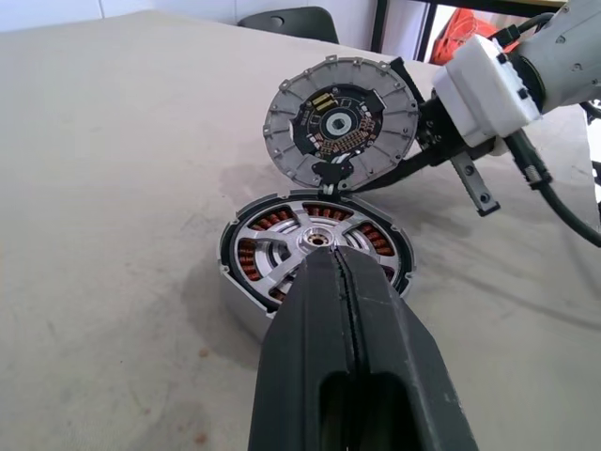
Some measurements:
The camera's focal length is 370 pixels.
* **distance camera to the spot at pixel [372, 69] (cm):** 21
* **distance camera to the spot at pixel [218, 186] (cm):** 26
* **distance camera to the spot at pixel [532, 287] (cm):** 21
* **distance camera to the spot at pixel [250, 272] (cm):** 17
* **distance camera to the spot at pixel [548, 109] (cm):** 21
* **distance camera to the spot at pixel [328, 258] (cm):** 9
* **the spot at pixel [250, 272] → the spot at pixel [136, 345] length (cm):** 6
